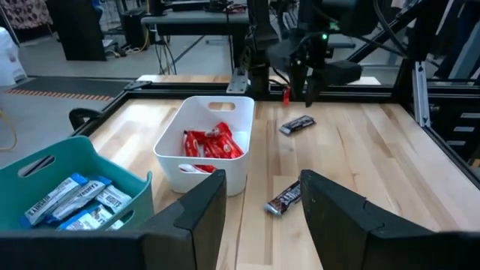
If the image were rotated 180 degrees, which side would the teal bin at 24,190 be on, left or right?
right

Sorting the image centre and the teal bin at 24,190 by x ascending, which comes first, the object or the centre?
the object

